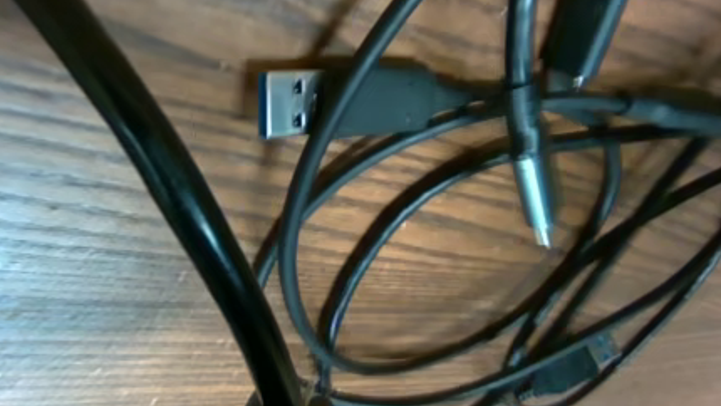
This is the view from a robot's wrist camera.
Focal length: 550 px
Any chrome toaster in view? nope
Do you see a USB plug anywhere? yep
